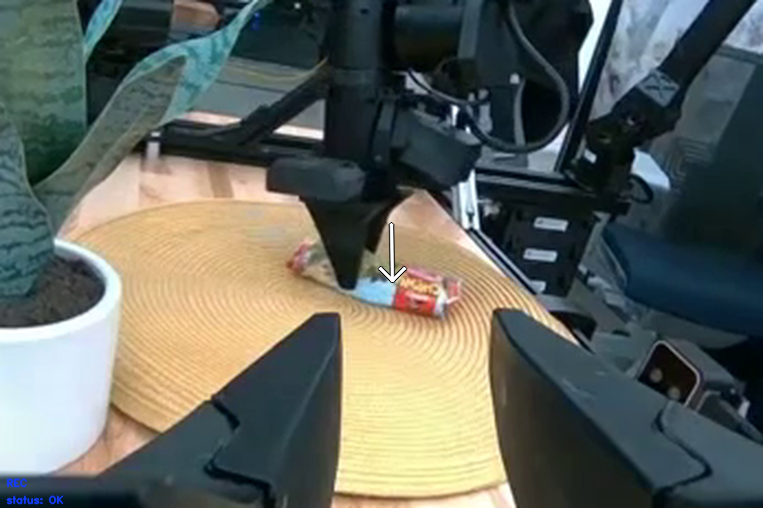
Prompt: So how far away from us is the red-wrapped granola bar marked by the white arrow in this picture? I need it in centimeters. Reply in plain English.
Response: Along the camera's viewing axis, the red-wrapped granola bar marked by the white arrow is 53.4 centimeters out.

